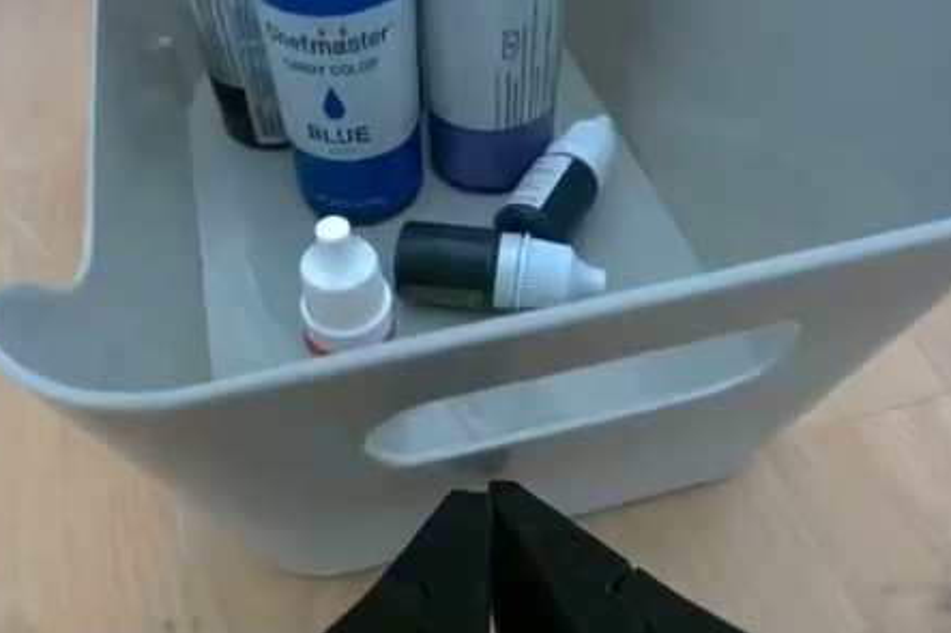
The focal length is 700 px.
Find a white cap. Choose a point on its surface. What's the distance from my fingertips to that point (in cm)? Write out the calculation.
Where the fingertips would meet: pixel (487, 508), depth ≈ 10.9 cm
White cap: pixel (346, 295), depth ≈ 12.8 cm
Ahead = object depth − fingertip depth = 12.8 − 10.9 = 1.9 cm
Right of the fingertips ≈ -2.4 cm
Down from the fingertips ≈ -3.6 cm
Distance = √(ahead² + right² + down²) = √(1.9² + (-2.4)² + (-3.6)²) = 4.7 cm
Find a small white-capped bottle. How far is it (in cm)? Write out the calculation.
Pixel: (552, 200)
Edges: (537, 161), (593, 200)
Size in pixels = √((593 − 537)² + (200 − 161)²) = 68 px
True size ≈ 1.7 cm
Distance from the camera = focal length × true size ÷ size in pixels = 700 × 1.7 ÷ 68 = 17.5 cm
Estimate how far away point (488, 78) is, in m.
0.163
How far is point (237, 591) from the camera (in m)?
0.141
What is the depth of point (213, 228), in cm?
19.2
